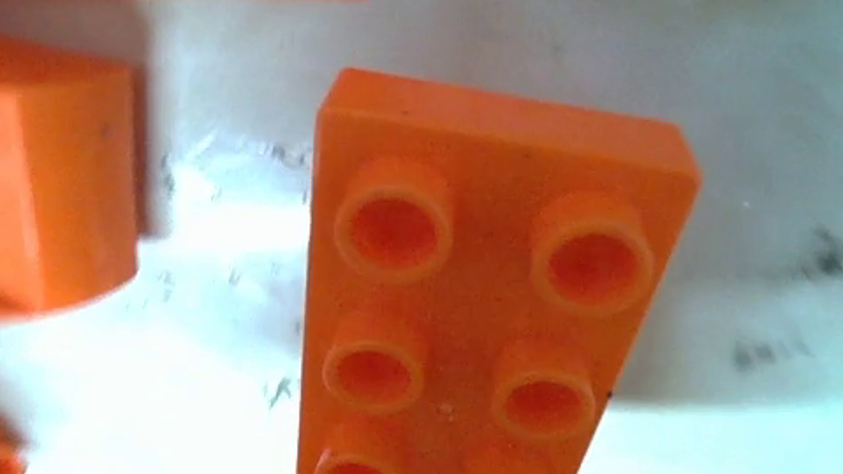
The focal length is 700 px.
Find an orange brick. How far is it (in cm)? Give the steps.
Pixel: (491, 305)
Endpoints: (304, 319), (618, 374)
Size in the image = √((618 − 304)² + (374 − 319)²) = 319 px
Real size ≈ 3.0 cm
Distance from the camera = focal length × real size / size in the image = 700 × 3.0 / 319 = 6.6 cm
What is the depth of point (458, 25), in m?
0.081
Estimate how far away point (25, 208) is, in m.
0.082
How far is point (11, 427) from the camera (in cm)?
13.2
